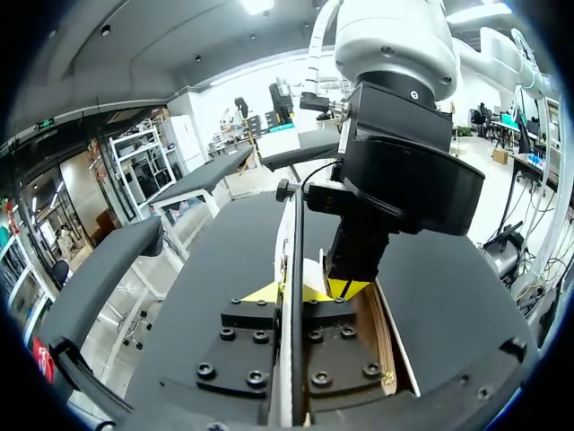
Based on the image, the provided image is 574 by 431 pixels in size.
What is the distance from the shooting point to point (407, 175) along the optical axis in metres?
0.083

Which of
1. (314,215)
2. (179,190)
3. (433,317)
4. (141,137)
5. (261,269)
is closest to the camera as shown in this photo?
(433,317)

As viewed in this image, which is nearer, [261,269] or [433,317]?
[433,317]

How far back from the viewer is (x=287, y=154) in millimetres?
1347

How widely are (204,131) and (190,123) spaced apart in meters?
0.519

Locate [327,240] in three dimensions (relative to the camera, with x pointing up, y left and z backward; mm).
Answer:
(-60, -90, -411)

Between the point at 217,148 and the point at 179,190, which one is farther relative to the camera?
the point at 217,148

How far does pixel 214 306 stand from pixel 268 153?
4.164 feet

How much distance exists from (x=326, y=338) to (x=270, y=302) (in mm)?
34

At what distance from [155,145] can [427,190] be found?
159.94 inches

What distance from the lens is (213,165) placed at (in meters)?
1.918

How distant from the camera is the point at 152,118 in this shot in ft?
10.236

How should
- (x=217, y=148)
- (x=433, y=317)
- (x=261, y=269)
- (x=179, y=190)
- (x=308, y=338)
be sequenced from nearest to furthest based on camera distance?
(x=308, y=338), (x=433, y=317), (x=261, y=269), (x=179, y=190), (x=217, y=148)

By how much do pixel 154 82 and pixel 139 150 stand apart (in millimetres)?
2126

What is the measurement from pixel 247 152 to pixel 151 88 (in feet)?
12.146

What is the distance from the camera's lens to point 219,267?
0.419m

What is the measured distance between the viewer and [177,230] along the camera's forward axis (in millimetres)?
2632

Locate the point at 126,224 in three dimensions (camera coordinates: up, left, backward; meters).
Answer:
(-0.168, 2.448, -2.111)

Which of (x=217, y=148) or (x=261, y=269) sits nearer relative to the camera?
(x=261, y=269)

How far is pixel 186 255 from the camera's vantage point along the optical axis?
165.3 cm

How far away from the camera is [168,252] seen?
97.0 centimetres

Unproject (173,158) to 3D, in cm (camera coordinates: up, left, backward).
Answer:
(118.2, 246.2, -347.2)

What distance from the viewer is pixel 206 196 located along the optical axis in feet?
4.254
